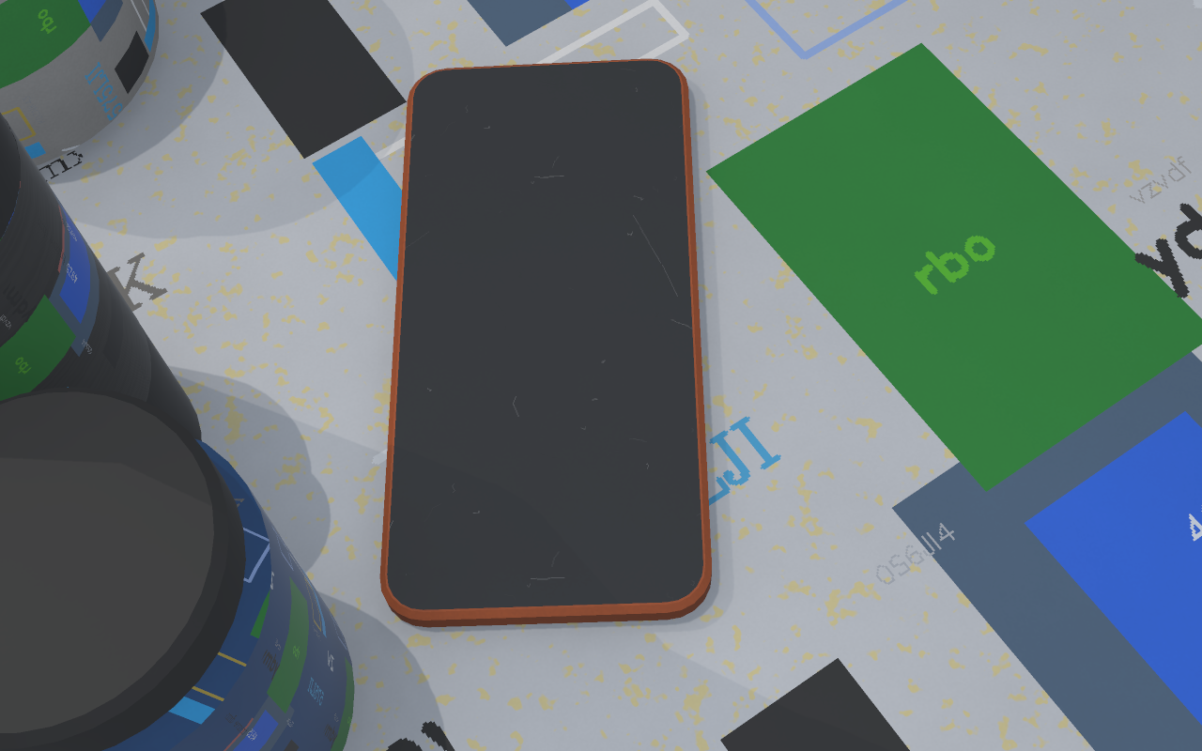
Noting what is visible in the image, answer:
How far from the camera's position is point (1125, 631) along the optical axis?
0.35 m

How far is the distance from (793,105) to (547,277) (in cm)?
8.8

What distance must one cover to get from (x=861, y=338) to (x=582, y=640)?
104mm

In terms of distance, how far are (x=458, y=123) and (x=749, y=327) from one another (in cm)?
9.7

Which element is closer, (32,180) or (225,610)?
(225,610)

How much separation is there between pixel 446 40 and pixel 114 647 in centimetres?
23.5

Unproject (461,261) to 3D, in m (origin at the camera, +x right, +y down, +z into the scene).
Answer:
(-0.036, -0.029, 0.392)

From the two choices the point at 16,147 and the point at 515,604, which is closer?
the point at 16,147

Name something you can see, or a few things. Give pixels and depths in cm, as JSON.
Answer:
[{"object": "phone", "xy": [547, 351], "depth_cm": 37.9}]

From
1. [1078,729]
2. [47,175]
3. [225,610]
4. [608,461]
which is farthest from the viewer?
[47,175]

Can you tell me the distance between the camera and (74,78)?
15.85 inches

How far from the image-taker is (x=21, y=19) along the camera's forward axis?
1.238 feet

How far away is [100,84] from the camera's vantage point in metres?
0.41

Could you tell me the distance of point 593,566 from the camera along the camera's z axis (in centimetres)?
35.2

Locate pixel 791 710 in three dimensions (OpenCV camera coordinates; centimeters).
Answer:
(4.2, 7.5, 34.2)

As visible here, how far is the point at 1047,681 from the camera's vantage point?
342mm

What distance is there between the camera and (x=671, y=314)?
0.38 metres

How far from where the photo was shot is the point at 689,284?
0.39 m
